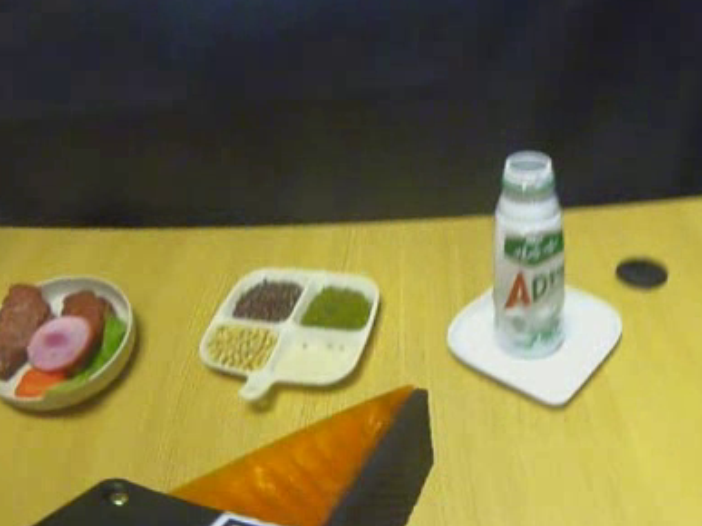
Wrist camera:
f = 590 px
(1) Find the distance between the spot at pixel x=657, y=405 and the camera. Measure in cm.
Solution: Maybe 41.1 cm.
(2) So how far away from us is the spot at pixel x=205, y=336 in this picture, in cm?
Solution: The depth is 57.1 cm.
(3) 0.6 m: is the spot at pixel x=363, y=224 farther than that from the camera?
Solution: yes
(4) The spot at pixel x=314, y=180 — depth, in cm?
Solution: It's roughly 70.7 cm from the lens.
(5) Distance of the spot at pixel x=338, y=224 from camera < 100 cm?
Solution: yes
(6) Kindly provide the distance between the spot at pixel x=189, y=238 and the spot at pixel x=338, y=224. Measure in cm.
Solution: About 20.2 cm, straight-line.
